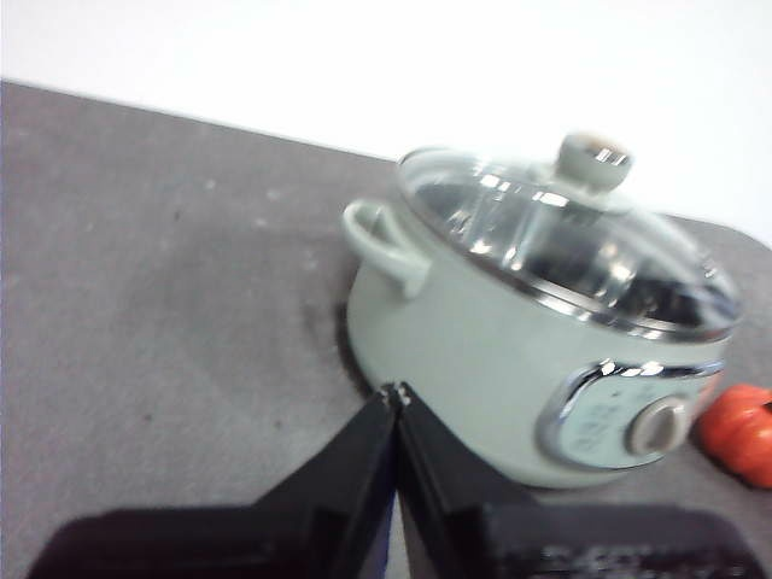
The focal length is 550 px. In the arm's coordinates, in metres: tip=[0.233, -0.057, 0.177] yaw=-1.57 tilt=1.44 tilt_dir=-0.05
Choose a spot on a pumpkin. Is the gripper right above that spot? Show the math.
Pumpkin: at (738, 431)
Where the gripper would land: below the picture
Error right in the picture: about 0.311 m
Error up in the picture: about 0.212 m
Picture right, in the arm's axes = (cos(yaw), sin(yaw)) = (cos(-1.57), sin(-1.57)) = (0.001, -1.000)
Picture up, in the arm's axes = (-sin(yaw), cos(yaw)) = (1.000, 0.001)
Move = error right * picture right + error up * picture up = 0.311 * (0.001, -1.000) + 0.212 * (1.000, 0.001) = (0.212, -0.311) m
New position = tip + move = (0.233, -0.057) + (0.212, -0.311) = (0.445, -0.368) m
Length of the move = sqrt(0.212^2 + (-0.311)^2) = 0.376 m
Lined up (within 0.02 m)? 0.376 >= 0.02, so no
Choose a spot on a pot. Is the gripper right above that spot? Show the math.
Pot: at (507, 363)
Where the gripper would land: below the picture
Error right in the picture: about 0.083 m
Error up in the picture: about 0.134 m
Picture right, in the arm's axes = (cos(yaw), sin(yaw)) = (cos(-1.57), sin(-1.57)) = (0.001, -1.000)
Picture up, in the arm's axes = (-sin(yaw), cos(yaw)) = (1.000, 0.001)
Move = error right * picture right + error up * picture up = 0.083 * (0.001, -1.000) + 0.134 * (1.000, 0.001) = (0.134, -0.083) m
New position = tip + move = (0.233, -0.057) + (0.134, -0.083) = (0.367, -0.140) m
Length of the move = sqrt(0.134^2 + (-0.083)^2) = 0.158 m
Lined up (within 0.02 m)? 0.158 >= 0.02, so no
